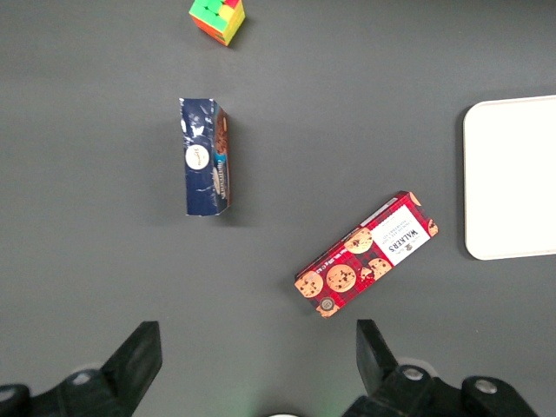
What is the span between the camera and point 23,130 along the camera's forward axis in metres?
0.515

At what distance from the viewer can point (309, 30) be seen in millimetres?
498

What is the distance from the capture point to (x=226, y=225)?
21.86 inches

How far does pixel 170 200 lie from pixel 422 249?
427mm

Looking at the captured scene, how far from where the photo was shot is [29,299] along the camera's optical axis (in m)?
0.569

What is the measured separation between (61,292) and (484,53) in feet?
2.564

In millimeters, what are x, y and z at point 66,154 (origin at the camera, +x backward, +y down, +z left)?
(-523, -92, 335)

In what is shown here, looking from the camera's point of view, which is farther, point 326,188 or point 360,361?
point 326,188

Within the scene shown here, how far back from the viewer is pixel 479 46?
0.508 meters

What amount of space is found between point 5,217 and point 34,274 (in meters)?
0.102

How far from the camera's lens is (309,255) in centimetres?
56.6

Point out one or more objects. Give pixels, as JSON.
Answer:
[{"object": "cookie box", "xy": [206, 156]}]

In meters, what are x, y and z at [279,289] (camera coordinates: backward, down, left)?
(-0.580, 0.132, 0.002)

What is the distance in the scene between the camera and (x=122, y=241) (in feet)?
1.814

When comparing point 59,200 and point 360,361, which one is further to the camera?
point 59,200

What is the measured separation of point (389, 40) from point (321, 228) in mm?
305

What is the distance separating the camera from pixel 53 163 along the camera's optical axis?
1.726 feet
